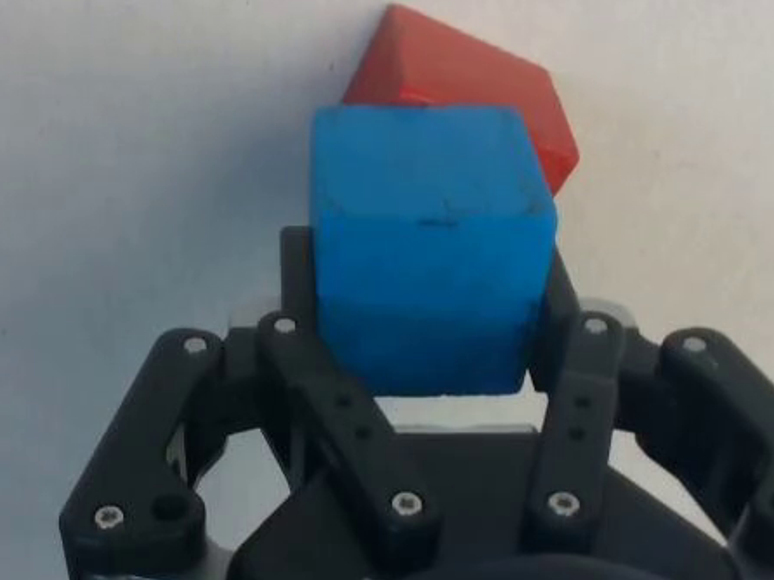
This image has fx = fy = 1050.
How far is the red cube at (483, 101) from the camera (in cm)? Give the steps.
Physical size: about 6.2 cm
Edges: (366, 50), (574, 141)
Size in the image = sqrt((574 - 366)^2 + (141 - 50)^2) = 227 px
Depth = focal length * physical size / size in the image = 1050 * 6.2 / 227 = 28.7 cm
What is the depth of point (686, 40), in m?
0.293
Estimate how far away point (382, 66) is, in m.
0.274
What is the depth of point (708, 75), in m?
0.300
